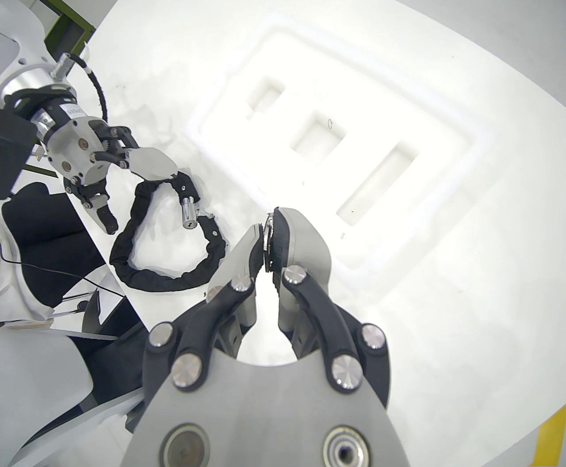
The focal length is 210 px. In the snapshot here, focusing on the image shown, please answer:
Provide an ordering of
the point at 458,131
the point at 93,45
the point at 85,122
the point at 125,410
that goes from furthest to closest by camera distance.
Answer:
the point at 125,410
the point at 93,45
the point at 85,122
the point at 458,131

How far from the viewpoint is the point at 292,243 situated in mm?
99

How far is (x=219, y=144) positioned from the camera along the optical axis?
0.884 feet

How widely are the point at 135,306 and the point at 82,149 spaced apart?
10.17 inches

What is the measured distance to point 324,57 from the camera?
23.5 centimetres

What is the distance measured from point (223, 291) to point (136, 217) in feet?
1.089

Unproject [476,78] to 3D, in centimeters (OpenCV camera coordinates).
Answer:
(22.9, -16.6, 21.3)

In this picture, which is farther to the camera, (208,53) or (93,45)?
(93,45)

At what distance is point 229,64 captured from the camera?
0.266 meters

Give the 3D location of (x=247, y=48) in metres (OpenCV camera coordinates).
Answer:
(-0.035, -0.226, 0.260)

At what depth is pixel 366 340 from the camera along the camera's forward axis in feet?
0.224

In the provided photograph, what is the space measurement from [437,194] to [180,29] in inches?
19.06

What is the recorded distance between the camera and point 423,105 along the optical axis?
0.655ft

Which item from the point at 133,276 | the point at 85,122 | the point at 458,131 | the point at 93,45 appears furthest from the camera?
the point at 93,45

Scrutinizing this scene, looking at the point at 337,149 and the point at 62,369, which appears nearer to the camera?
the point at 337,149

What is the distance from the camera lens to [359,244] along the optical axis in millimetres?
213

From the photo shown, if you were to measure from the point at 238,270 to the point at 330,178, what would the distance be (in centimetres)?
17.1

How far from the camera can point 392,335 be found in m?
0.229

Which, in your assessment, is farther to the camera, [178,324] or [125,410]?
[125,410]

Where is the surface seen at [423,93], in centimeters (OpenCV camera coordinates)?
(14.9, -13.1, 19.8)

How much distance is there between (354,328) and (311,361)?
0.022 m

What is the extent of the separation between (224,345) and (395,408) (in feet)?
0.894

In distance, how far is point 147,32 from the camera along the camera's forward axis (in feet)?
1.258
